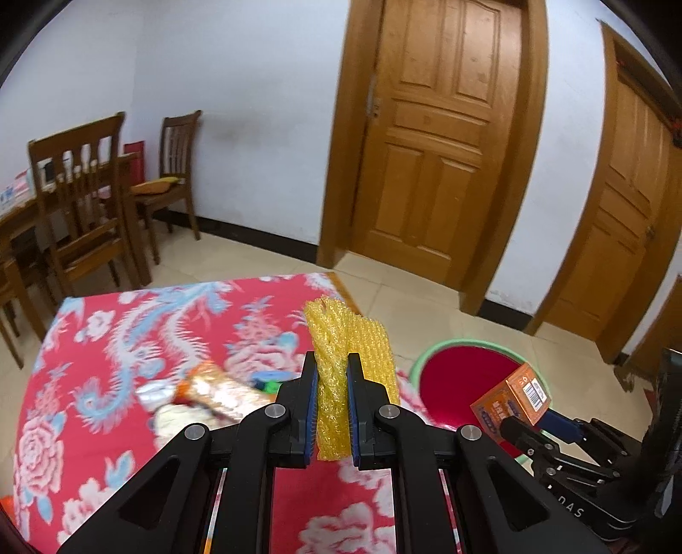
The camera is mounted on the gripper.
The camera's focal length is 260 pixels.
Relative to the camera, the spot at (136, 130) is deeper than the spot at (292, 131) by 0.27 meters.
The distance from the camera to the spot at (222, 328) is 0.34 meters.
The 3D distance between the spot at (227, 97) and the spot at (222, 328) comes to 1.56 meters.
The straight-line distance between the spot at (136, 130) and the spot at (402, 220) is 2.36 meters.
